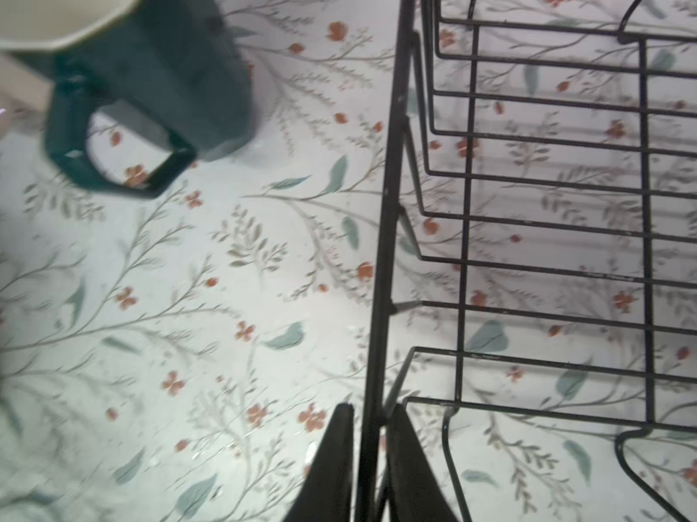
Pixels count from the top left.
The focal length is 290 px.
Q1. Is the separation between the dish rack at (556, 226) and the camera under 80 mm? Reply YES or NO.
A1. NO.

Q2. Does the gap between the lens and the spot at pixel (147, 403) exceed 85 mm? Reply YES or NO.
A2. YES.

Q3. Find the depth of the spot at pixel (416, 486). [mm]
A3. About 62 mm.

Q4. Along the viewing direction, how far away is the spot at pixel (371, 202)? [mm]
A4. About 202 mm.

Q5. Tell me if the spot at pixel (103, 81) is farther away than the spot at pixel (279, 159). Reply YES or NO.
A5. NO.

Q6. the depth at the spot at pixel (245, 269)? [mm]
A6. About 205 mm.

Q7. So how far away from us is the spot at pixel (156, 381) in this picture? [mm]
A7. About 202 mm.

Q8. How far is the spot at pixel (279, 159) located from the dish rack at (556, 226)? [mm]
A8. About 197 mm.

